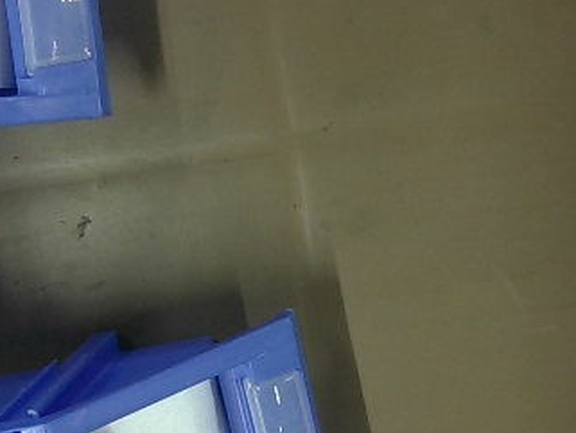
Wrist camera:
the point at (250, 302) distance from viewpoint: 46.0 centimetres
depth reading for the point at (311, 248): 45.3 centimetres
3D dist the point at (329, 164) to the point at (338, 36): 6.6 centimetres
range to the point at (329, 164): 44.4 centimetres
